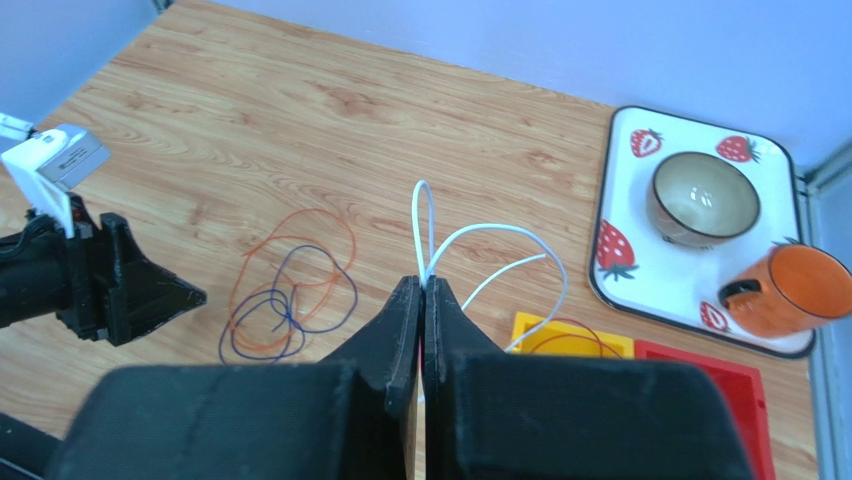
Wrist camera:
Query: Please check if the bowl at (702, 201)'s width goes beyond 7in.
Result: no
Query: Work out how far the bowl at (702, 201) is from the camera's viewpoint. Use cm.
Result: about 56.6cm
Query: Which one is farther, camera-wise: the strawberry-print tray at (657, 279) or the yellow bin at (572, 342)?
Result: the strawberry-print tray
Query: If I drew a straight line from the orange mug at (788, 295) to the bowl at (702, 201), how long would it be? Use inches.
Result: about 6.0in
